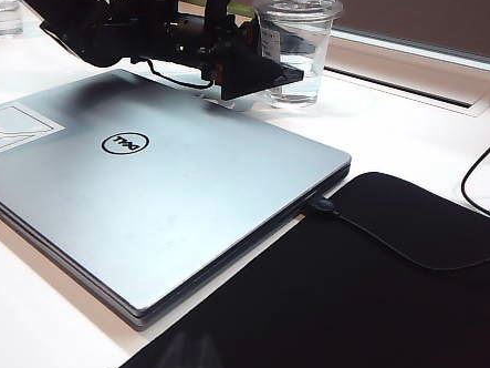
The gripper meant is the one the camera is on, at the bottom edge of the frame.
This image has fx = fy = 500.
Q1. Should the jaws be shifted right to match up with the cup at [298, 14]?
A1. yep

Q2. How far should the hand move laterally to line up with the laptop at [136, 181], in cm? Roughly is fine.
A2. left: 8 cm

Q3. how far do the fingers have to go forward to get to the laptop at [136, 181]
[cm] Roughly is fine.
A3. 26 cm

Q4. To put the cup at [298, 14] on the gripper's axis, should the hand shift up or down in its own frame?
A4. down

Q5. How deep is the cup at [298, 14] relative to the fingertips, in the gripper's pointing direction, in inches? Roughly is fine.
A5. 17 in

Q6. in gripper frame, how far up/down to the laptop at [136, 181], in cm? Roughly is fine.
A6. down: 13 cm

